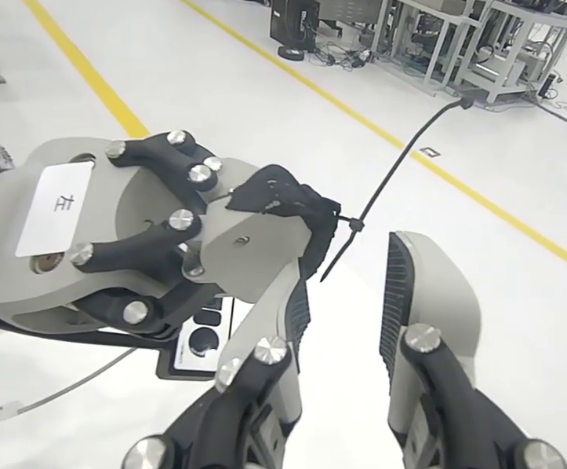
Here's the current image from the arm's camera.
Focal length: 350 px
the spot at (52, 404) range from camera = 0.3 meters
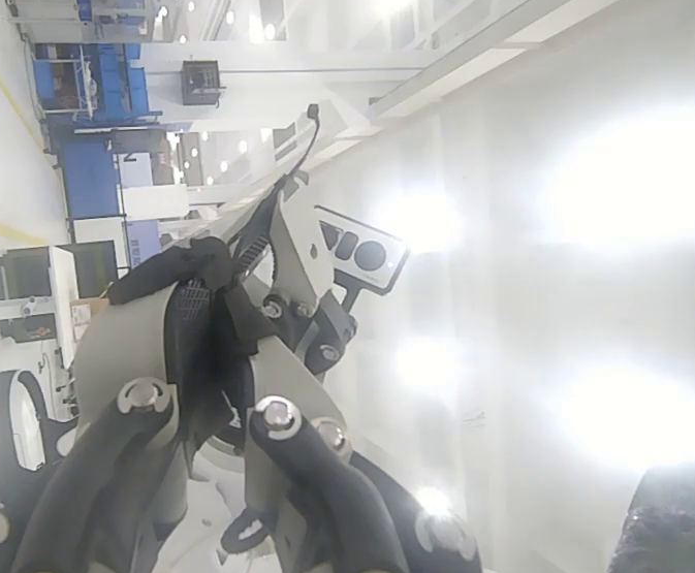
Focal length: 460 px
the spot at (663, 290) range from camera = 3.1 meters
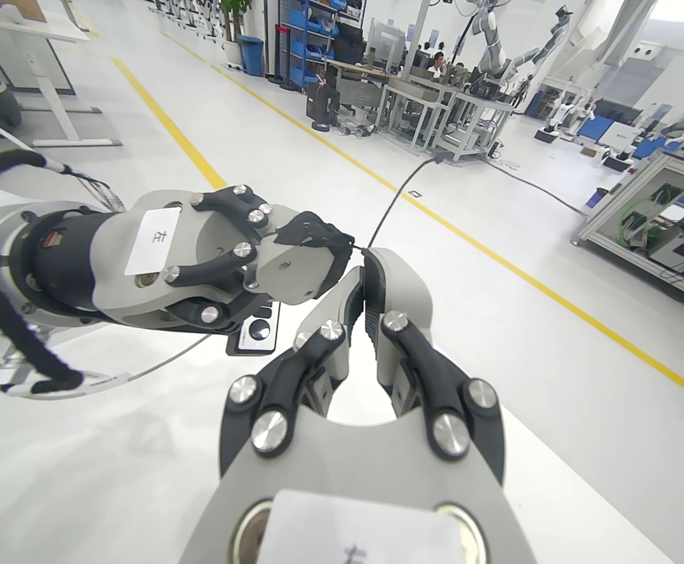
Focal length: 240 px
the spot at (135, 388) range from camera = 0.3 meters
